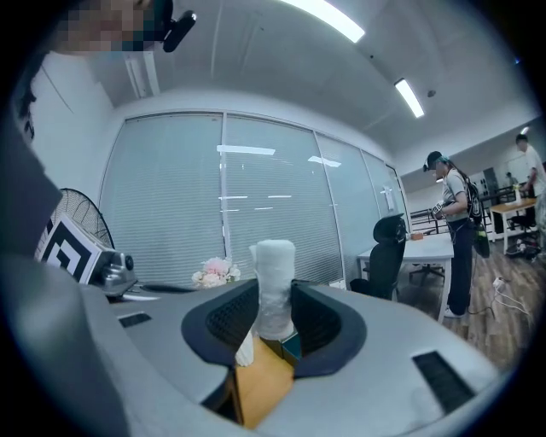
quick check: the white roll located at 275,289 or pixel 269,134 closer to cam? The white roll located at 275,289
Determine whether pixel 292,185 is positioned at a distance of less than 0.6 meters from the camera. Nope
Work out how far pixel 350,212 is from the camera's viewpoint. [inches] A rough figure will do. Roughly 61 inches
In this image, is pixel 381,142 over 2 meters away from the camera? Yep
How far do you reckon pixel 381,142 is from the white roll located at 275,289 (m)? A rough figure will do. Roughly 4.79 meters
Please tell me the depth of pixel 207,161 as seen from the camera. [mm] Roughly 1002 millimeters
